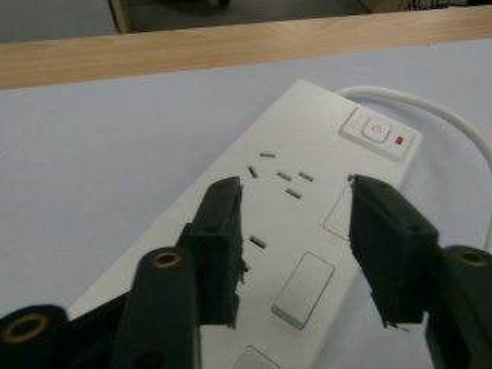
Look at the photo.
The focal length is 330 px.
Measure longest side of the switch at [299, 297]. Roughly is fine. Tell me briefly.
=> Looks like 3 centimetres.
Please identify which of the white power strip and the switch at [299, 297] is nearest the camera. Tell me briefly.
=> Closer: the switch
